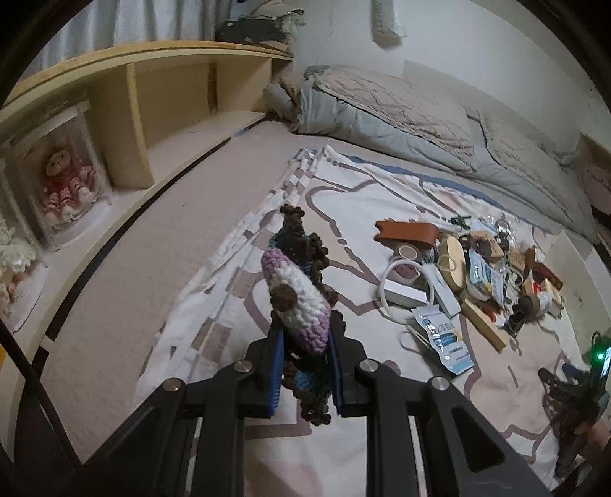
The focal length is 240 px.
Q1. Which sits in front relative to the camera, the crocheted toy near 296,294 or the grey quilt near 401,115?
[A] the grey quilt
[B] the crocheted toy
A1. B

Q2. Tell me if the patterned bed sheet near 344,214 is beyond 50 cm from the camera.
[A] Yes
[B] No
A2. B

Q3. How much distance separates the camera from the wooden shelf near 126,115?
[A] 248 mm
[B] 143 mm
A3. A

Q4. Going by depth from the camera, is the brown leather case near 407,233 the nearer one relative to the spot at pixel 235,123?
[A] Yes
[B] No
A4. A

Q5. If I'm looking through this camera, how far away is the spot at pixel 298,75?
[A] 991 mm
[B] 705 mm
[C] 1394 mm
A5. B

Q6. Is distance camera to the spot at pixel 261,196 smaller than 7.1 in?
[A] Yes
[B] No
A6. B

